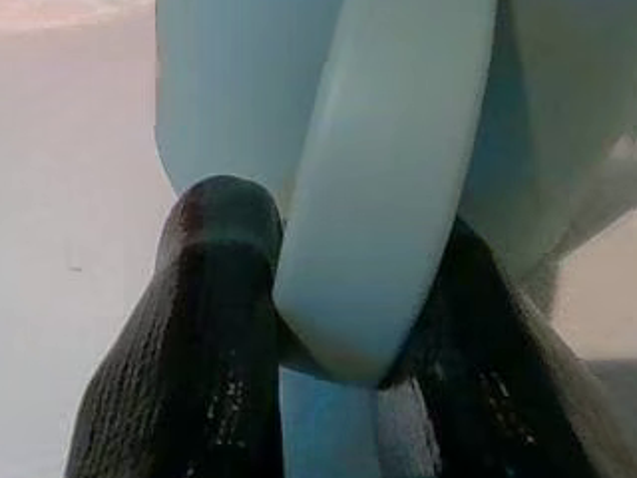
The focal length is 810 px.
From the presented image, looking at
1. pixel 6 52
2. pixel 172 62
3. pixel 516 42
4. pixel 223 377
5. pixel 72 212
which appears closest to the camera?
pixel 223 377

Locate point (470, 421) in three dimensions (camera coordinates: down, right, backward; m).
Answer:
(0.013, 0.011, -0.064)

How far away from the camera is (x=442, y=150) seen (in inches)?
2.56

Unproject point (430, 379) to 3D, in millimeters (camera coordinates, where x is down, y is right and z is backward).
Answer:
(11, 9, -67)

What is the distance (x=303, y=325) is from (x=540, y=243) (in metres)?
0.08

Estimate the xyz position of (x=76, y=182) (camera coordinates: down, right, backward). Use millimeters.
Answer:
(-12, -50, -162)

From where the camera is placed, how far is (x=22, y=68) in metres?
0.19

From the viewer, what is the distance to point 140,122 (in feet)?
0.58

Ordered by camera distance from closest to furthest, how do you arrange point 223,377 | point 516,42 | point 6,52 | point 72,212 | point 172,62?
point 223,377 → point 516,42 → point 172,62 → point 72,212 → point 6,52

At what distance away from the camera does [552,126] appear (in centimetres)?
11.0

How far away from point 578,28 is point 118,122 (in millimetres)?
112

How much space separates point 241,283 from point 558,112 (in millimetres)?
55

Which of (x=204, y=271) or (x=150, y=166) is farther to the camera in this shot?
(x=150, y=166)

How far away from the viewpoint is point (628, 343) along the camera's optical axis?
13.0cm

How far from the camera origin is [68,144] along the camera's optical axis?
17.1cm

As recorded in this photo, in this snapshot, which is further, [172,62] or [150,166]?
[150,166]

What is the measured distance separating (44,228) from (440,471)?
10.9cm

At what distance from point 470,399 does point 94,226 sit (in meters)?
0.10

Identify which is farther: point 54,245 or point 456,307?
point 54,245

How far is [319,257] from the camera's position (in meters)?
0.07

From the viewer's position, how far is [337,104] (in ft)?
0.21

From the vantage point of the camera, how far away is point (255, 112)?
0.11 meters
